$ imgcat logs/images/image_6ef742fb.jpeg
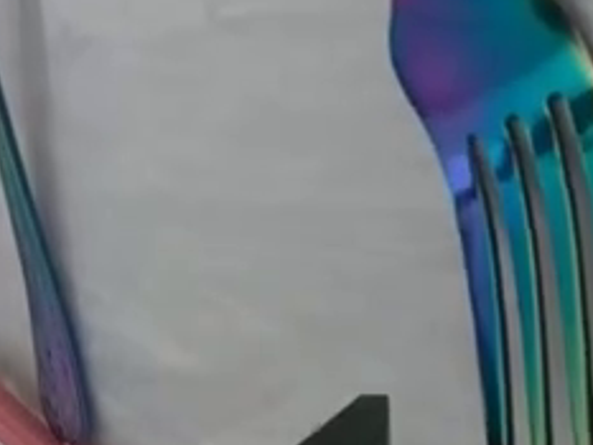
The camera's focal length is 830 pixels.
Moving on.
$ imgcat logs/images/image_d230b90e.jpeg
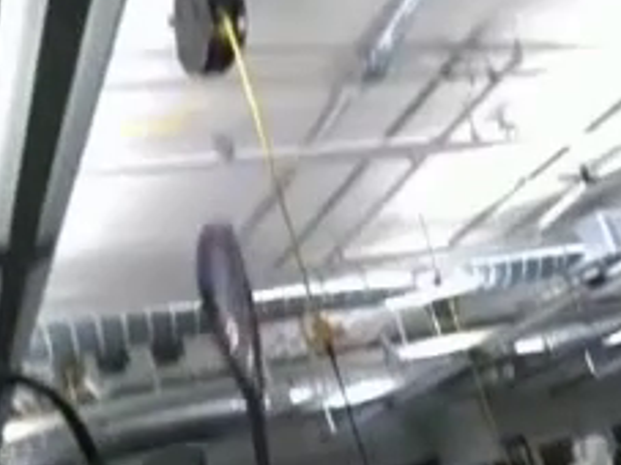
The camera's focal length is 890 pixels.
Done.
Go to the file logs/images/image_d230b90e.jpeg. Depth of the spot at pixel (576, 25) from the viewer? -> 343.6 cm
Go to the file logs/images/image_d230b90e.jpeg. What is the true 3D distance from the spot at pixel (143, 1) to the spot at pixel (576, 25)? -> 167.6 cm
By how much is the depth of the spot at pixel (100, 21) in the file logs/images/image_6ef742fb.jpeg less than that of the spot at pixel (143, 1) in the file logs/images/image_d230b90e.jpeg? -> 254.4 cm
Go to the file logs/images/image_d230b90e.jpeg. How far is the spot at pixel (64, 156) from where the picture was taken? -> 176.8 cm
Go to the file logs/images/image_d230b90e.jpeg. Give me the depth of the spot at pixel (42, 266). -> 218.0 cm
